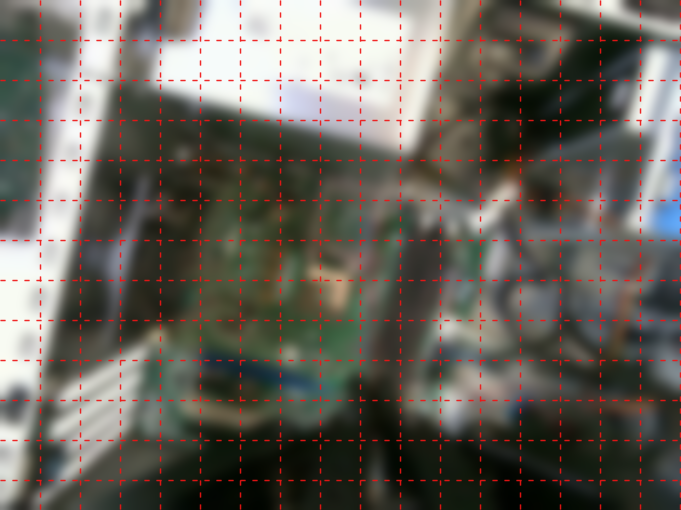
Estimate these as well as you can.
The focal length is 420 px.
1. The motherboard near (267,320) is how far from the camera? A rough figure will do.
The motherboard near (267,320) lies at roughly 35 centimetres from the camera.
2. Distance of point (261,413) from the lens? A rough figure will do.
From the viewpoint of this photo, point (261,413) is 35 centimetres away.
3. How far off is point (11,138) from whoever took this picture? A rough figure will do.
The distance from the camera to point (11,138) is 31 centimetres.
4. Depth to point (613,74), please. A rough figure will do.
The picture puts point (613,74) at a depth of 22 centimetres.
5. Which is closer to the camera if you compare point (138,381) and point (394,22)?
Between point (138,381) and point (394,22), the lens is nearest to point (394,22).
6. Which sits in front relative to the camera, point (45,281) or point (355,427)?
Comparing point (45,281) with point (355,427), the nearer to the camera is point (355,427).
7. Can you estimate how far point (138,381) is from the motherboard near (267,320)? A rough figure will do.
From the motherboard near (267,320) to point (138,381) it is 12 centimetres.
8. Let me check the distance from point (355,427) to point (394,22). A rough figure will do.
Point (355,427) and point (394,22) sit about 18 centimetres from each other.
